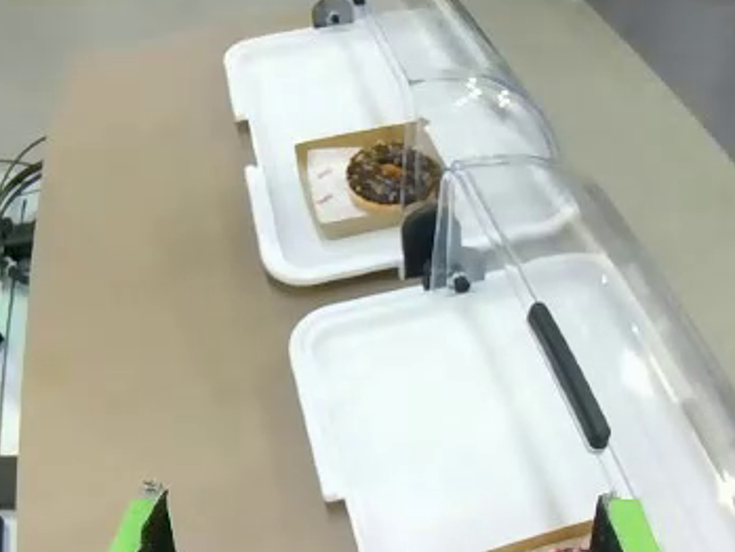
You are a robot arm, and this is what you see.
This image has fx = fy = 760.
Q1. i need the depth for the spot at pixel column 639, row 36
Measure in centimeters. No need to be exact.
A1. ~268 cm

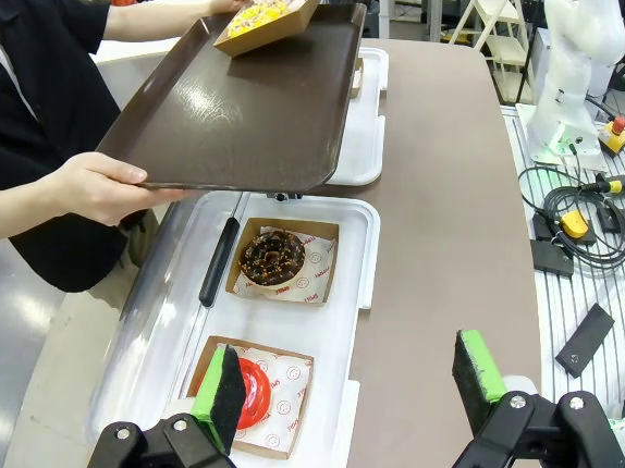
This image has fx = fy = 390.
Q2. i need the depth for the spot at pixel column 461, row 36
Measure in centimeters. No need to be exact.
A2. ~212 cm

